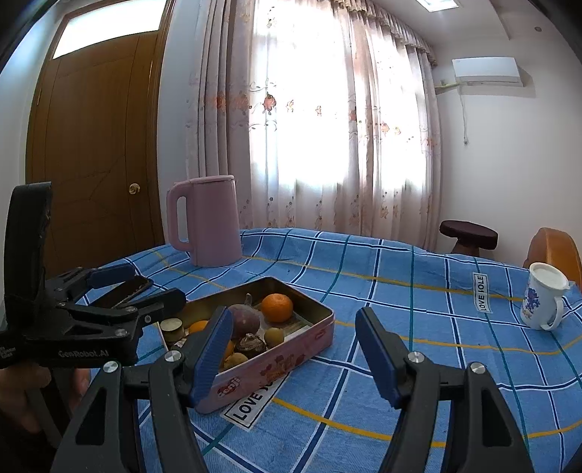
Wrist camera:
Input: Report the depth value at the purple round fruit near column 244, row 319. Use cm. No need to be exact.
Output: 27 cm.
Input: Is the pink kettle near column 206, row 221 less than 100 cm out from the lens? True or false?
Output: True.
Input: Tell me the distance between the purple round fruit near column 244, row 319 and the pink rectangular tin near column 290, row 358. Use cm. No need to be exact.
Output: 8 cm.
